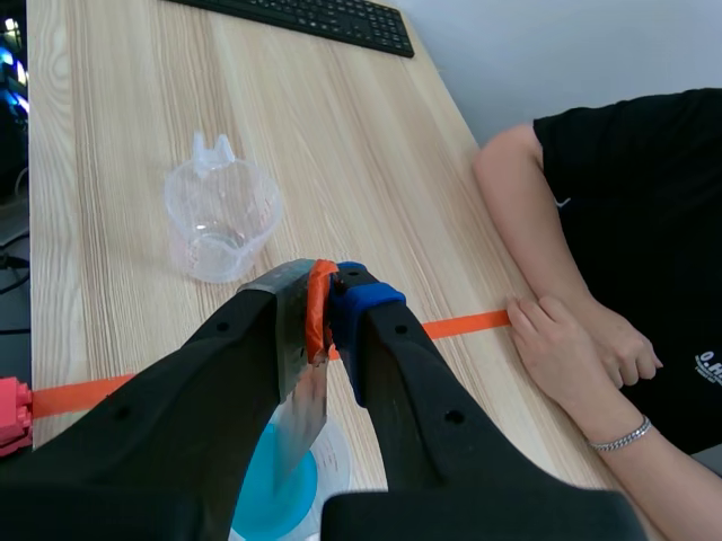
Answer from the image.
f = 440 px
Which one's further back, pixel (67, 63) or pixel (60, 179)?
I think pixel (67, 63).
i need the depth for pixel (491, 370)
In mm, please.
About 493 mm from the camera.
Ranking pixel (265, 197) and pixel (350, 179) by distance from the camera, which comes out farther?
Pixel (350, 179), by depth.
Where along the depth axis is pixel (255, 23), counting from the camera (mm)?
I'd estimate 641 mm.
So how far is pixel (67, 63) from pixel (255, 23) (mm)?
That's roughly 273 mm.
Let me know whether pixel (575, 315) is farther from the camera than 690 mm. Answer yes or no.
no
